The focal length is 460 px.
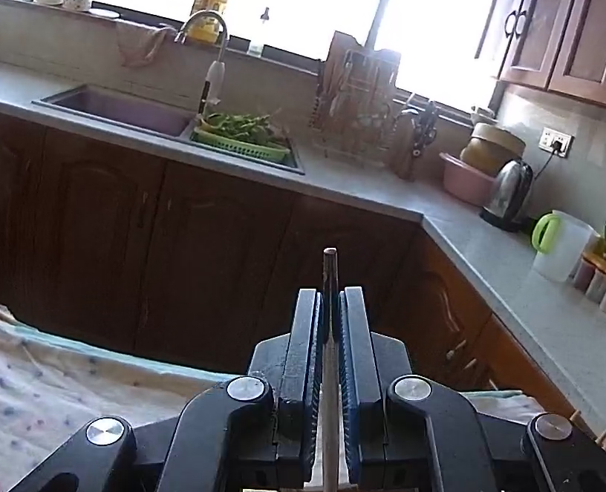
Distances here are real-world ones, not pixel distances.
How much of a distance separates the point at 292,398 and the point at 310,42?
6.007 feet

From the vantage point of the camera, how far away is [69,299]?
1267 mm

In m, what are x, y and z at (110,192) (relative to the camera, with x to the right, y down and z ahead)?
(-0.514, -0.130, 1.141)

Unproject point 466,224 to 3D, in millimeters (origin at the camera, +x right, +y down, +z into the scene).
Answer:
(478, -56, 1292)

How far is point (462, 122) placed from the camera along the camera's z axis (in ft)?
6.061

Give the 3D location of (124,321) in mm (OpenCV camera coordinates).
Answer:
(-543, 242, 1319)

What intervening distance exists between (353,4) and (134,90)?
938 mm

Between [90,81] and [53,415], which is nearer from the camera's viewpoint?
[53,415]

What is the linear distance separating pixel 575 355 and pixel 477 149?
3.298 feet

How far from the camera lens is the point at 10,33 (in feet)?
4.530

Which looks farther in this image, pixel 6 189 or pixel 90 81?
pixel 90 81

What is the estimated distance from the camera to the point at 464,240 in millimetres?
1133

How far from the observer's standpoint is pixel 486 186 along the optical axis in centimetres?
147.7

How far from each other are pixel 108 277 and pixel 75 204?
9.29 inches

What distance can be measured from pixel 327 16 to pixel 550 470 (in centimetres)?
188.3

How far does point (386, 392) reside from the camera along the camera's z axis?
8.5 cm

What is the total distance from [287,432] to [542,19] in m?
1.579

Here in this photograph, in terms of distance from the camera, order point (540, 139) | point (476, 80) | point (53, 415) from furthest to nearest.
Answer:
point (476, 80) > point (540, 139) > point (53, 415)

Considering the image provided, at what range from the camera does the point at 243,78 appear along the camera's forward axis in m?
1.549

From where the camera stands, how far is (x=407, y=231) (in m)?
1.278

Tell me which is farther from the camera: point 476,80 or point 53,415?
point 476,80

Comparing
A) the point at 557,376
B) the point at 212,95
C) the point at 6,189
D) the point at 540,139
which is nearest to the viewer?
the point at 557,376

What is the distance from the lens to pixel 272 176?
1.173 metres
